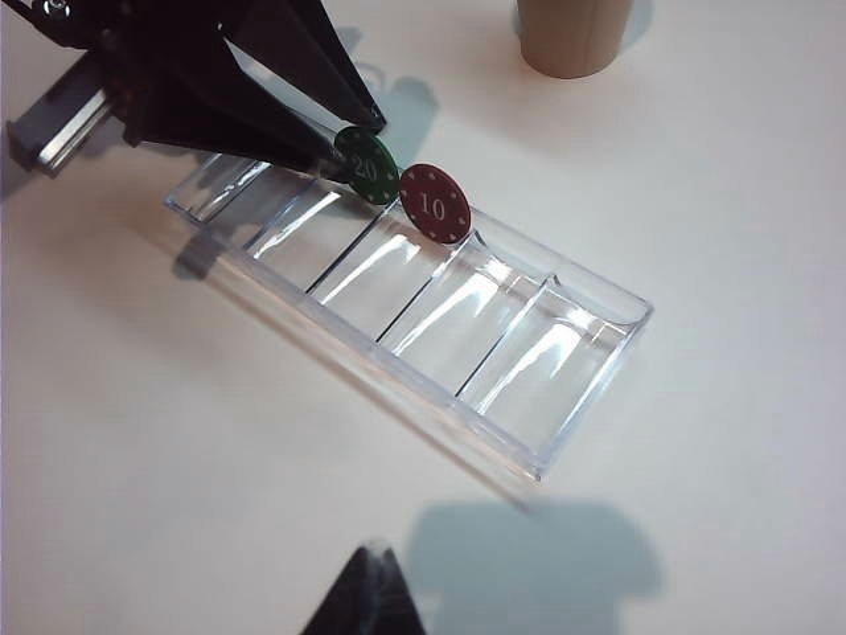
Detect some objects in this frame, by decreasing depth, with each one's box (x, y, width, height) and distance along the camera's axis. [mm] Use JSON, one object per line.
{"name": "brown cup", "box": [517, 0, 115, 78], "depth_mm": 292}
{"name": "red poker chip", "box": [399, 164, 72, 79], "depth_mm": 258}
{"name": "clear plastic tray", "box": [167, 155, 485, 325], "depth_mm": 251}

